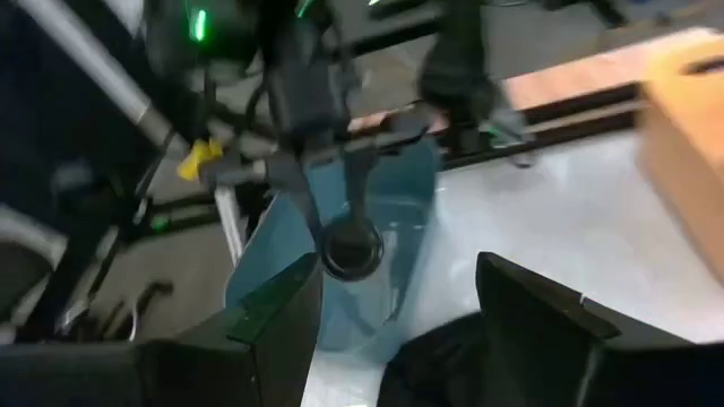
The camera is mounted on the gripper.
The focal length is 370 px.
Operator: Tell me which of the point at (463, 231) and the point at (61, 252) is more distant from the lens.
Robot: point at (61, 252)
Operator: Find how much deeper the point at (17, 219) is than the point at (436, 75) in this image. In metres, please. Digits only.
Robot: 1.375
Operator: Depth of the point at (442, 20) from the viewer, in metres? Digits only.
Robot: 0.429
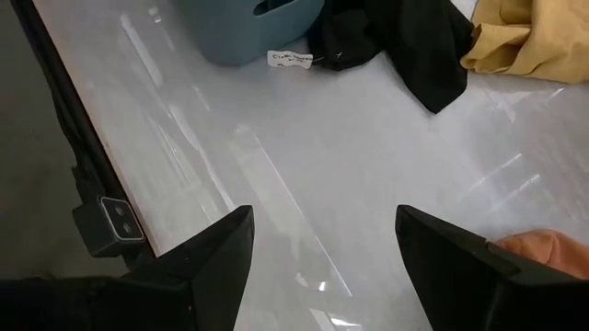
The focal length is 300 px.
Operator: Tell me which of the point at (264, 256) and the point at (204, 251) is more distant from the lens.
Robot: point at (264, 256)
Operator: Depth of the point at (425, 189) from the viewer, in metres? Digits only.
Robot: 0.330
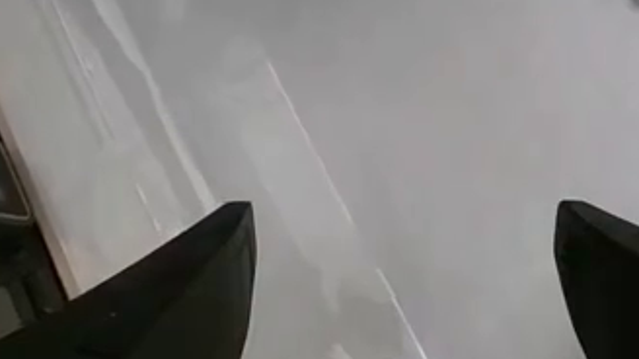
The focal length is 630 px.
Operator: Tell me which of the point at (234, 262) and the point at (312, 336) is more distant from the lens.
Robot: point at (312, 336)
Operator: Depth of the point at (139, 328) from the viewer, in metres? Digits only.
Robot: 0.066
